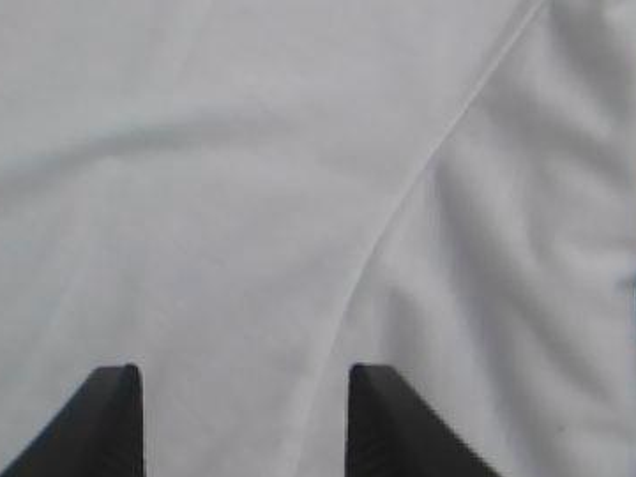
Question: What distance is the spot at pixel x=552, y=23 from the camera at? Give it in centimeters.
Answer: Roughly 28.0 cm.

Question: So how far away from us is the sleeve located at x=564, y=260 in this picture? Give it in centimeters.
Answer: 25.8 cm from the camera.

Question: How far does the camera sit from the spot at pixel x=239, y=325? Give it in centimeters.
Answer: Maybe 27.1 cm.

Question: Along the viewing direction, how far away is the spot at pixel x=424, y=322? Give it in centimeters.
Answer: About 26.5 cm from the camera.

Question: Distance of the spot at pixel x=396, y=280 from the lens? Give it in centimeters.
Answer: The camera is 26.8 cm from the spot at pixel x=396, y=280.

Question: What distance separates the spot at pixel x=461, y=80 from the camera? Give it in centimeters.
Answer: 28.3 cm, roughly.

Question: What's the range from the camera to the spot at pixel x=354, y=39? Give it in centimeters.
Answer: I'd say 29.0 cm.

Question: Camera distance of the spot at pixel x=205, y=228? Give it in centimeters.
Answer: 28.0 cm or so.

